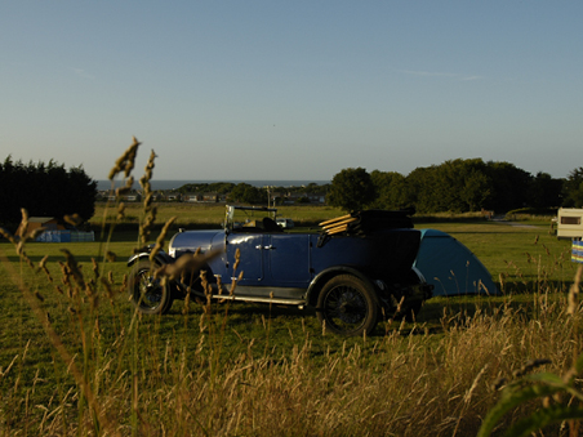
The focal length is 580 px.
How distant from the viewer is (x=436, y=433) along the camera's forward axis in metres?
2.84

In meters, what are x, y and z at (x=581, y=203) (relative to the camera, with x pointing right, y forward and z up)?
(29.04, 58.48, 1.57)

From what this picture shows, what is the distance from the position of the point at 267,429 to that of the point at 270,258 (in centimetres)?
495

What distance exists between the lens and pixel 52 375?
15.5ft

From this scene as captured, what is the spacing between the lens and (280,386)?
2.76 meters

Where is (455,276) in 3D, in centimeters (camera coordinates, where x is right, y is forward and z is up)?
(294, 1041, -104)

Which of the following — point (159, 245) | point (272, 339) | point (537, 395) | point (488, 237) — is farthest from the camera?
point (488, 237)

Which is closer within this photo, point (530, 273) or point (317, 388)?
point (317, 388)

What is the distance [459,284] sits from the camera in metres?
10.4

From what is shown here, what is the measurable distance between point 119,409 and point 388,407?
124 cm

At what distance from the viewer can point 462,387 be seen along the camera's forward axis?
11.4ft

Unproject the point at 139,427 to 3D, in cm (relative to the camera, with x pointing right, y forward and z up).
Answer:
(-63, 240, -86)

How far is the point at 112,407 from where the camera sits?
2.22 meters

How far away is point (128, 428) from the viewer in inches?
96.3

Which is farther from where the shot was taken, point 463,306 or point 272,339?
point 463,306

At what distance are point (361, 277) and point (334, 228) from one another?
734 millimetres

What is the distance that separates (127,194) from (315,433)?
1.48 meters

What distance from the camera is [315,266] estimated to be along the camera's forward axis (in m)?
7.18

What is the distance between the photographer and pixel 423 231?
10.8 m

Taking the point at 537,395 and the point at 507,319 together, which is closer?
the point at 537,395

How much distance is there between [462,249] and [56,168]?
41855 millimetres

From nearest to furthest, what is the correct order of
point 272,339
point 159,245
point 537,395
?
point 537,395 < point 159,245 < point 272,339

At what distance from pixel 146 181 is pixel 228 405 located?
50.0 inches
